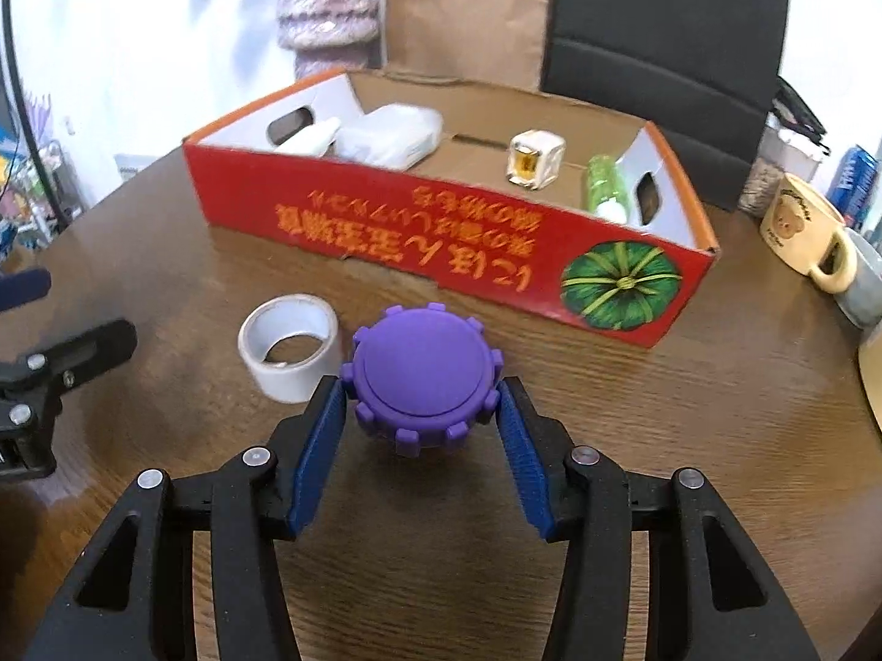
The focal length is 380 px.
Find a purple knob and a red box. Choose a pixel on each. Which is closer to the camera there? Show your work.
Purple knob: pixel (426, 379), depth ≈ 11.3 cm
Red box: pixel (444, 237), depth ≈ 18.3 cm
Comparison: 11.3 < 18.3
Closer to the camera: purple knob
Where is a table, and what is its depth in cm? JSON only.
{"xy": [487, 574], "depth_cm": 10.4}
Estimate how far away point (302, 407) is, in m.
0.15
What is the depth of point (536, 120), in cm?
32.7
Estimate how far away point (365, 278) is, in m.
0.21
